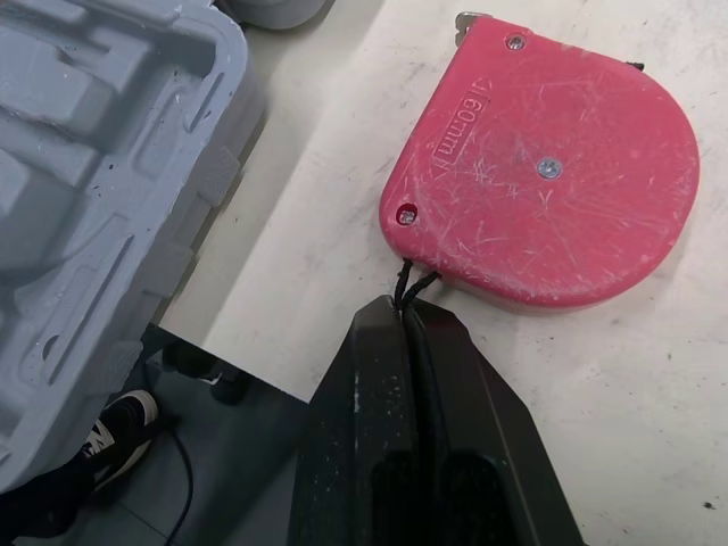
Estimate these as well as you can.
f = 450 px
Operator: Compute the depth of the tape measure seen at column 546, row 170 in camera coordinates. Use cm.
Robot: 9.0 centimetres.
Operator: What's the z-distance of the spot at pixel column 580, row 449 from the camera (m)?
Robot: 0.092 metres.
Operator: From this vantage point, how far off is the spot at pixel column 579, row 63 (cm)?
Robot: 9.4 centimetres.
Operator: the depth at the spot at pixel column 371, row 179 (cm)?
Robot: 11.2 centimetres.
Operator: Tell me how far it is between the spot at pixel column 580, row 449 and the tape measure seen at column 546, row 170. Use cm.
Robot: 5.8 centimetres.
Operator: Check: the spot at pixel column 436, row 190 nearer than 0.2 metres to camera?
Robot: Yes.
